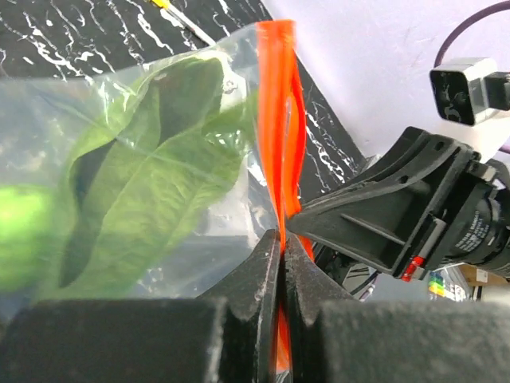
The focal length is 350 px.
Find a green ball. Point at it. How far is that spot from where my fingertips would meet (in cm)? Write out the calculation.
Where the fingertips would meet: pixel (281, 238), depth ≈ 14.9 cm
Green ball: pixel (2, 215), depth ≈ 31.5 cm
Ahead = object depth − fingertip depth = 31.5 − 14.9 = 16.6 cm
Right of the fingertips ≈ -26.1 cm
Down from the fingertips ≈ 0.0 cm
Total distance = √(ahead² + right² + down²) = √(16.6² + (-26.1)² + 0.0²) = 30.9 cm
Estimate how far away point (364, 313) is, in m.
0.032
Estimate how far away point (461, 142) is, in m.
0.238
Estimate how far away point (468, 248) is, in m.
0.250
